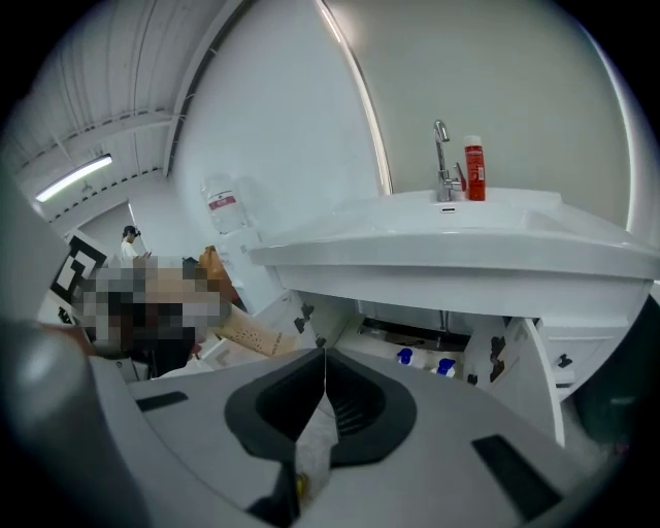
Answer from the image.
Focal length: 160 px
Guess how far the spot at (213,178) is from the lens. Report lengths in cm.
91.5 cm
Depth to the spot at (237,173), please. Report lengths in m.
1.044 m
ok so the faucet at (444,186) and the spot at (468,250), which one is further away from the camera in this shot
The faucet at (444,186)
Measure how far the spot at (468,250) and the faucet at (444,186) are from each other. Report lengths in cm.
44.5 cm
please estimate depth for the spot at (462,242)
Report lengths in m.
0.152 m
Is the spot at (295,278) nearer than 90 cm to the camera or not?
Yes
